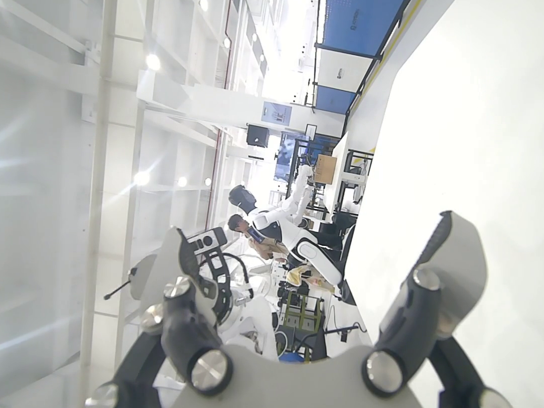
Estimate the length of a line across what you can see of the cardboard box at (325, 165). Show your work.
Real span ≈ 22.7 cm
Edge pixels: (322, 183), (327, 155)
Span in pixels = √((327 - 322)² + (183 - 155)²) = 28 px
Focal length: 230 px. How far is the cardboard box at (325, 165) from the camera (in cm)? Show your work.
Distance from the camera = focal length · real span / span in pixels = 230 · 22.7 / 28 = 186.5 cm
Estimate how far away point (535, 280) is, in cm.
15.9
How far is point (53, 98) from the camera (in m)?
2.333
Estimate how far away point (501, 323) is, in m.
0.177
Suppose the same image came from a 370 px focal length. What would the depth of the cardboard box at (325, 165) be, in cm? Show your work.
Distance from the camera = focal length · real span / span in pixels = 370 · 22.7 / 28 = 300.0 cm
